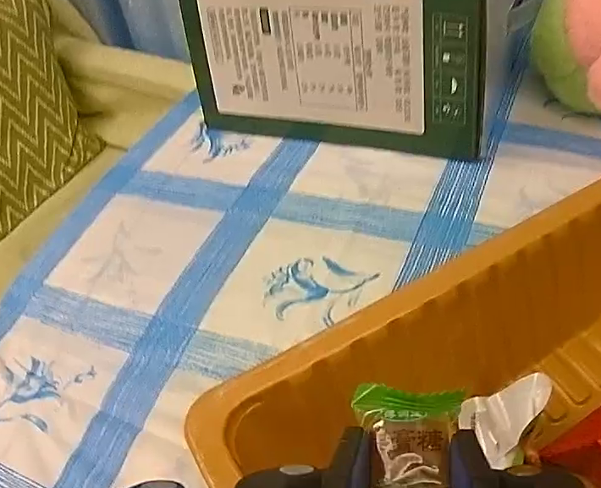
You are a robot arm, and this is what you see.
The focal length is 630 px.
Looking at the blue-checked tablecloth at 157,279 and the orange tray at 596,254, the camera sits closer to the orange tray.
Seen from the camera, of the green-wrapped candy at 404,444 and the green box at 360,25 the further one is the green box.
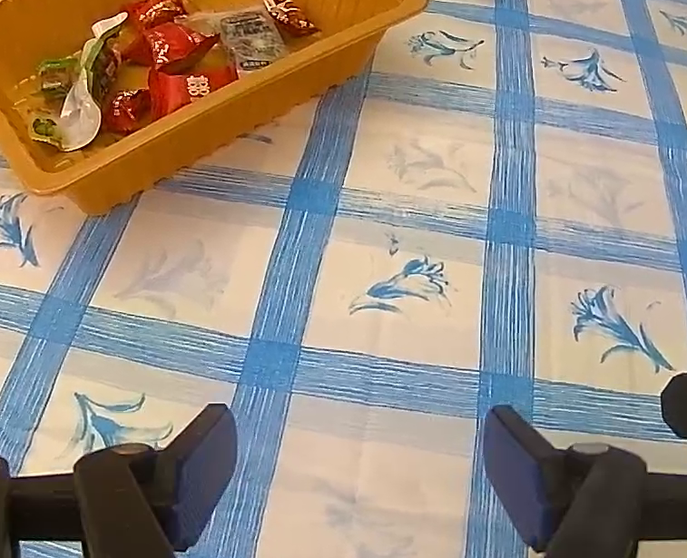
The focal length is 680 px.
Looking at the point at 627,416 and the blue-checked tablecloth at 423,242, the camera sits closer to the point at 627,416.
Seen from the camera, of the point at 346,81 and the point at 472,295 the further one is the point at 346,81.
